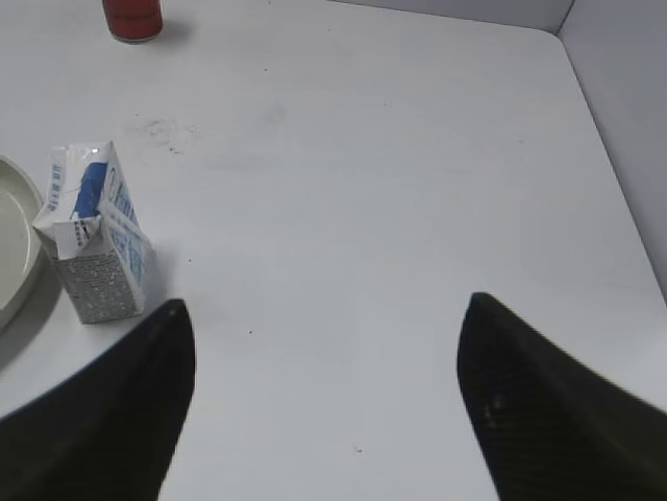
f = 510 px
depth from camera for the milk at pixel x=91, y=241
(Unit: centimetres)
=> Approx. 29.0 cm.
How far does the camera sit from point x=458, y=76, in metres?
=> Approx. 0.572 m.
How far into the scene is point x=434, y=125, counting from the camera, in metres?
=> Approx. 0.515 m.
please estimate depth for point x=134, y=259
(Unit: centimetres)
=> Approx. 34.0 cm.
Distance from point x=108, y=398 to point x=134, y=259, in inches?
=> Approx. 11.0 in.
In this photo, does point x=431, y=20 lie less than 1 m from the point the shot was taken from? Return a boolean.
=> True
